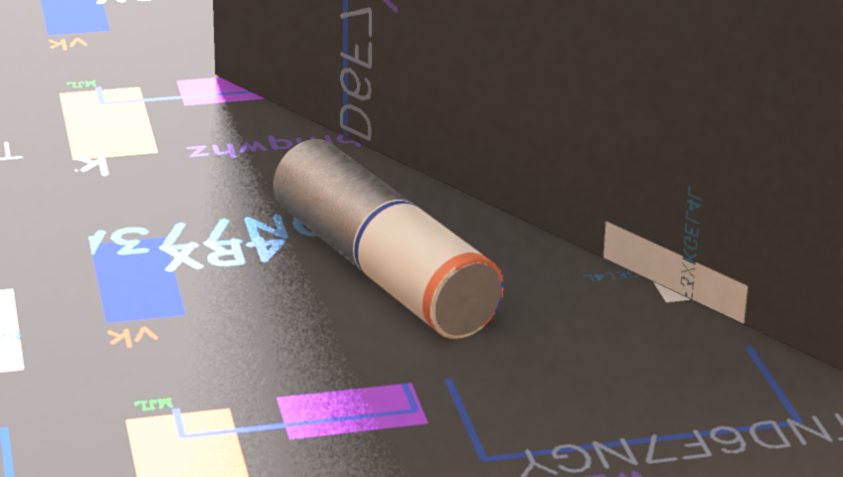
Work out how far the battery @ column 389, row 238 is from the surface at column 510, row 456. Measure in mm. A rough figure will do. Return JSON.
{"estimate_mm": 63}
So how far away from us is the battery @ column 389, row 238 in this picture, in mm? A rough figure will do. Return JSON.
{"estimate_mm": 462}
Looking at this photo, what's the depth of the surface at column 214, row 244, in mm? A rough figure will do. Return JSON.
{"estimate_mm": 490}
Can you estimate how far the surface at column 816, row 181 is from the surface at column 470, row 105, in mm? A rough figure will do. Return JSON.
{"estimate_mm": 96}
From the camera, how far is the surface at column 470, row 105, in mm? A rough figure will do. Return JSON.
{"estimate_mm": 501}
